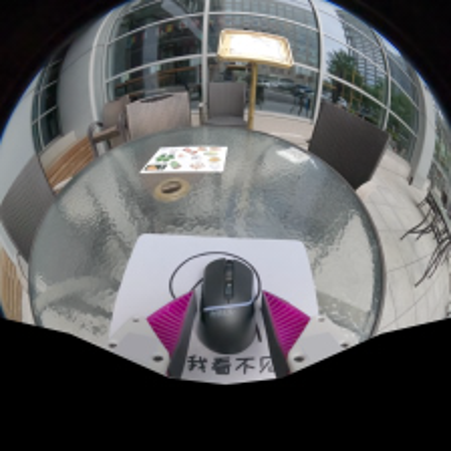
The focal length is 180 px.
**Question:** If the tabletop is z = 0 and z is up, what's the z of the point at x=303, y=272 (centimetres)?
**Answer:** It's 0 cm up.

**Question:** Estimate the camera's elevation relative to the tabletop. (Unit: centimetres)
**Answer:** It's 21 cm up.

